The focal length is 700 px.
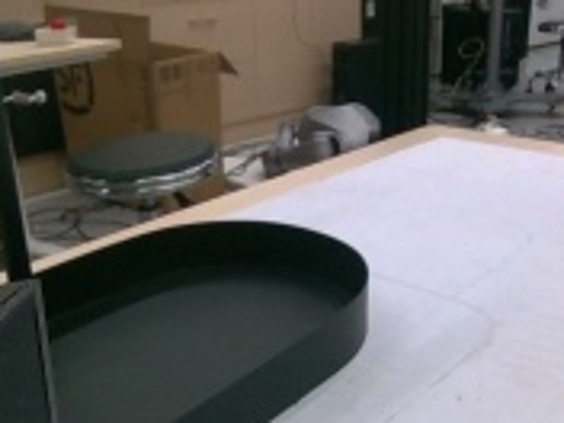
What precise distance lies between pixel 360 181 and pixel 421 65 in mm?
1042

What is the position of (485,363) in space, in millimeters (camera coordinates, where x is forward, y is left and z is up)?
(318, -96, -72)

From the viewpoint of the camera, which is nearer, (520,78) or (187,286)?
(187,286)

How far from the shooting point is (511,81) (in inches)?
163.49

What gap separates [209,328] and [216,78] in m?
2.148

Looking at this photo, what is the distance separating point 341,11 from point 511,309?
3486mm

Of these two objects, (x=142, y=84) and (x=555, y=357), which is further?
(x=142, y=84)

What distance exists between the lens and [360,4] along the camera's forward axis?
375.4cm

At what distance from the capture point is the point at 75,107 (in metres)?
2.504

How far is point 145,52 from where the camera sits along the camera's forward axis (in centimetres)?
221.4

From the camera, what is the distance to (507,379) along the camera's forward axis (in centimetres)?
30.3

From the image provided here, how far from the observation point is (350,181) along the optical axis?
1.952 feet

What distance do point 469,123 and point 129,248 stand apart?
11.243ft

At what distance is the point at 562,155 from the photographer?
0.660 meters

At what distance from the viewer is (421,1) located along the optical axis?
1523 mm

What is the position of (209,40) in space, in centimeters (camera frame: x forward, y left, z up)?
(314.2, 31.2, 74.7)

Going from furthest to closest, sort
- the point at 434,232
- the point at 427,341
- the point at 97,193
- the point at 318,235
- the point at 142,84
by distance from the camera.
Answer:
the point at 142,84 > the point at 97,193 > the point at 434,232 > the point at 318,235 > the point at 427,341

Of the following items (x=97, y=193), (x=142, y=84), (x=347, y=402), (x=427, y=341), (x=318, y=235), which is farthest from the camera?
(x=142, y=84)

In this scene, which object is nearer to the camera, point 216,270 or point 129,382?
point 129,382

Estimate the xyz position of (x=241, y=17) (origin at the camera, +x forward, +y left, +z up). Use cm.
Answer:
(323.9, 17.6, 87.2)

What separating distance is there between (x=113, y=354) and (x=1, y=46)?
4.997 feet

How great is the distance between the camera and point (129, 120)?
2.356 metres

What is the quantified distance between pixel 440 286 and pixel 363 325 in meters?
0.081
